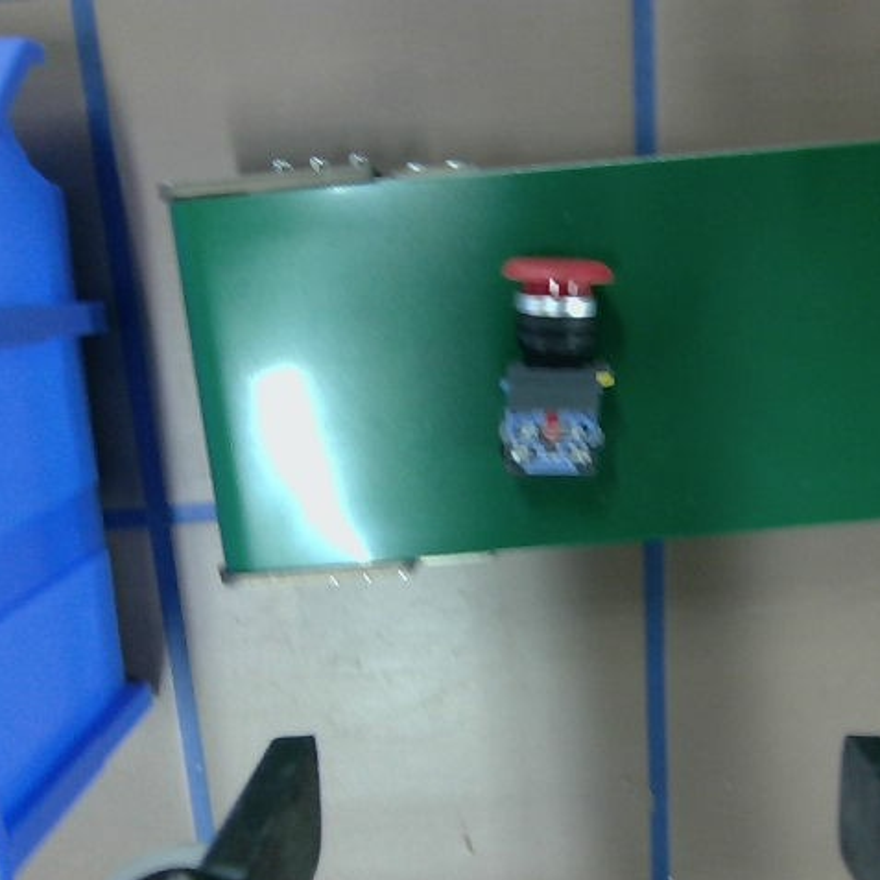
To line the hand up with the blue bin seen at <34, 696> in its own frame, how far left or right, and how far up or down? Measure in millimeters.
left by 210, then down by 63

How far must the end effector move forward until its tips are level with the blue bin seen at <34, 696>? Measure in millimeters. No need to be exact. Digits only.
175

